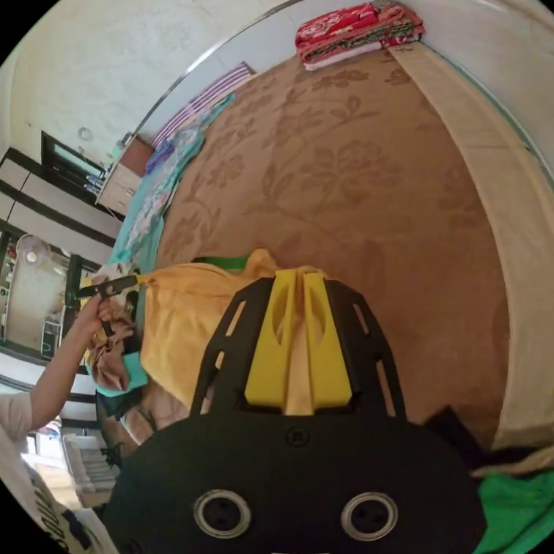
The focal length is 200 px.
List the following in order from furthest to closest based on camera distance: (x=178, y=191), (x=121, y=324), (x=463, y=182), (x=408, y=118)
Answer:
(x=178, y=191) → (x=121, y=324) → (x=408, y=118) → (x=463, y=182)

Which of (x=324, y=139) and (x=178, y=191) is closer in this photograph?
(x=324, y=139)

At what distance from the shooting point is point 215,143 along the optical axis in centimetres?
89.5

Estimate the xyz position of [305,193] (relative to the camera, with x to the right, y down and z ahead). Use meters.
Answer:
(0.062, -0.183, 0.426)

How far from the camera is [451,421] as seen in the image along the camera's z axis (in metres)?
0.145

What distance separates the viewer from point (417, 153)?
29.2 centimetres

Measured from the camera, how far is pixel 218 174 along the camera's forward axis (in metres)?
0.718

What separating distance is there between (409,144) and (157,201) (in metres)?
1.247

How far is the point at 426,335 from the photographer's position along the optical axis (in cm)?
21.6

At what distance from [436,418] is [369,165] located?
44.0cm

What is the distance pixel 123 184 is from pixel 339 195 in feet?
8.546

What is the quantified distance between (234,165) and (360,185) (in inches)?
19.49

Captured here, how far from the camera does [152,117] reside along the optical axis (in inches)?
60.77

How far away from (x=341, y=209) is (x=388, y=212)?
9.0 centimetres

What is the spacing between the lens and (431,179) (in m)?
0.266

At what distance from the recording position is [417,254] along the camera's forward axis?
10.03 inches

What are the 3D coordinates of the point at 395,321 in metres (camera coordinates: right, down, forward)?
(0.161, 0.061, 0.248)

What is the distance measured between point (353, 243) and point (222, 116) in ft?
4.290

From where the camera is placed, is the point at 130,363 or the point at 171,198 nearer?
the point at 130,363

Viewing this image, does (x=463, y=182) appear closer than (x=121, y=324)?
Yes

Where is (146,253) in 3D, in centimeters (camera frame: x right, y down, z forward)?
(-62.9, -10.8, 87.5)

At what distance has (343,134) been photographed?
418 mm

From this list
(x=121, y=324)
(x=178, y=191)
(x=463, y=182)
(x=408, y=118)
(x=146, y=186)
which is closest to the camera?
(x=463, y=182)
